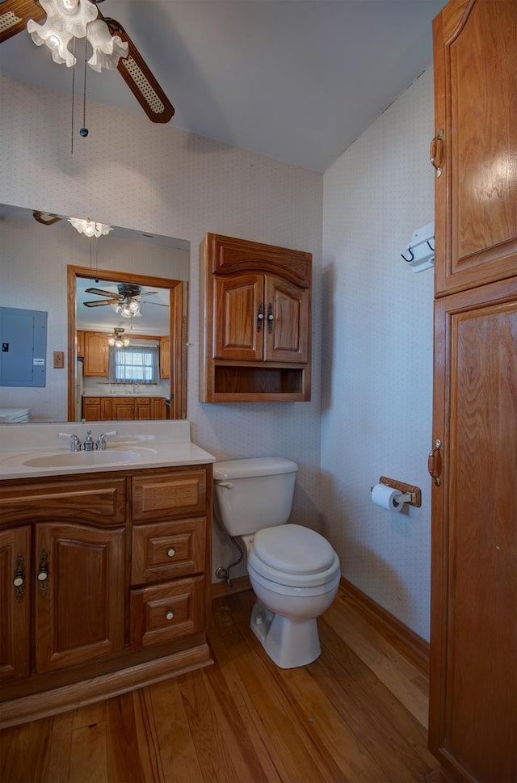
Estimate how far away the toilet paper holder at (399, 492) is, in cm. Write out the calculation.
Edges: (371, 488), (421, 504)
Physical size ≈ 23.8 cm
Apparent size = sqrt((421 - 371)^2 + (504 - 488)^2) = 52 px
Focal length ≈ 340 px
Depth = focal length * physical size / apparent size = 340 * 23.8 / 52 = 155.6 cm
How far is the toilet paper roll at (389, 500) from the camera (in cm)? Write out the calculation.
Edges: (371, 491), (404, 505)
Physical size ≈ 16.1 cm
Apparent size = sqrt((404 - 371)^2 + (505 - 491)^2) = 36 px
Depth = focal length * physical size / apparent size = 340 * 16.1 / 36 = 152.1 cm
